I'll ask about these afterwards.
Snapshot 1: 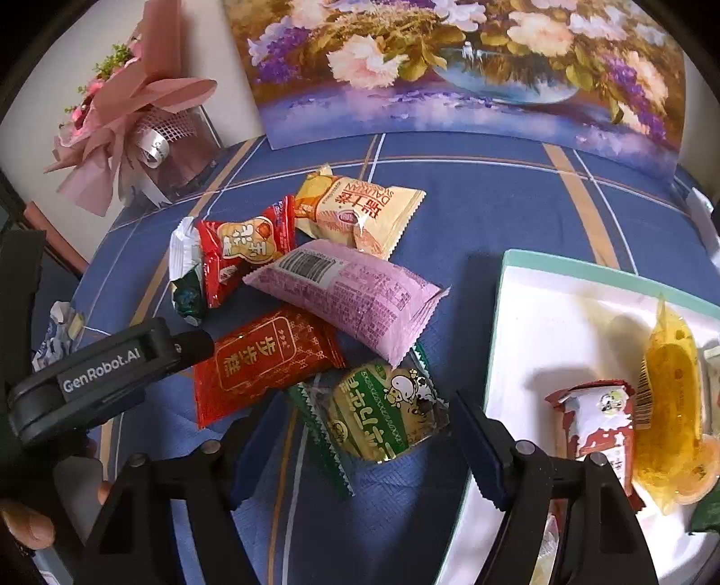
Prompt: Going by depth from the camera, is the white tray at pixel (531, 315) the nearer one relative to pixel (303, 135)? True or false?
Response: true

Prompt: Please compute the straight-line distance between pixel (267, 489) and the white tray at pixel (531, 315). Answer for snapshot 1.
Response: about 191 mm

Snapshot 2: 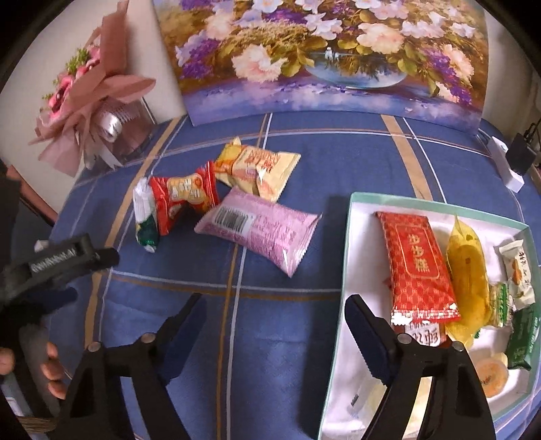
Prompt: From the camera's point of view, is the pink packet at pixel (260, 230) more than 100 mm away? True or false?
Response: true

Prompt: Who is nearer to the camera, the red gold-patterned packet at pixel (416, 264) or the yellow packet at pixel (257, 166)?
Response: the red gold-patterned packet

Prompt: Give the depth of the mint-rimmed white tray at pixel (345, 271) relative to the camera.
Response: about 155 mm

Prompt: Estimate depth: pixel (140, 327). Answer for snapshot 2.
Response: about 186 mm

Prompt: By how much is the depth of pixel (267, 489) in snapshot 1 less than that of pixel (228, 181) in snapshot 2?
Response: 101 mm

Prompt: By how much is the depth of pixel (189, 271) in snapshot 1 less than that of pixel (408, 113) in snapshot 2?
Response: 101 mm

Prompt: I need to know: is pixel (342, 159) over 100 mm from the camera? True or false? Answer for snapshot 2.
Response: true

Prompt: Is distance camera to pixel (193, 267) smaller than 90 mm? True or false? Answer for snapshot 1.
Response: false

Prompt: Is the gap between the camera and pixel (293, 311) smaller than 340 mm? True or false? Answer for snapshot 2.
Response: true

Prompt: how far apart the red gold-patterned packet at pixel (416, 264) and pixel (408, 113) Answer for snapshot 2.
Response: about 302 mm

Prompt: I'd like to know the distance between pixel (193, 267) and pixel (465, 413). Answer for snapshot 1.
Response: about 186 mm

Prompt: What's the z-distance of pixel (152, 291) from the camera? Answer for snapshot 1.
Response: about 246 mm

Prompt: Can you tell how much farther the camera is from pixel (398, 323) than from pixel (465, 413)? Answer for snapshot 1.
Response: about 49 mm

